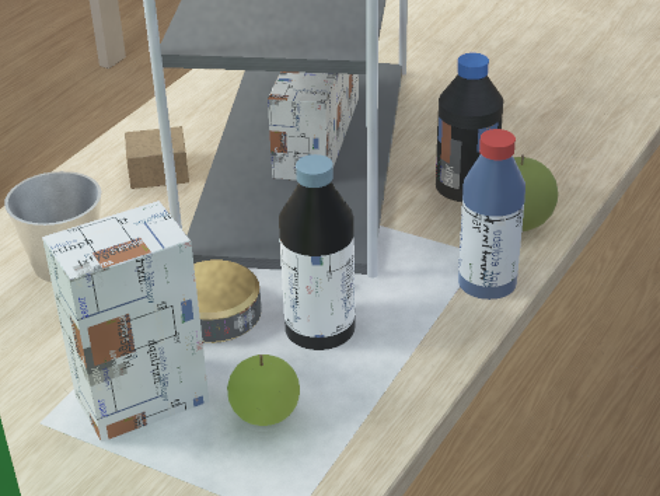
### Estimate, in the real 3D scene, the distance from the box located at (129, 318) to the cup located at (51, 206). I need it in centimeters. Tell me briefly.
distance from the box located at (129, 318) to the cup located at (51, 206) is roughly 29.6 centimetres

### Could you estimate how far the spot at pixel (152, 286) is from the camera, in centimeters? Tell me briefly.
Seen from the camera, the spot at pixel (152, 286) lies at a depth of 94.7 centimetres.

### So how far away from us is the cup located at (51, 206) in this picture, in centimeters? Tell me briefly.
The range from the camera to the cup located at (51, 206) is 120.7 centimetres.

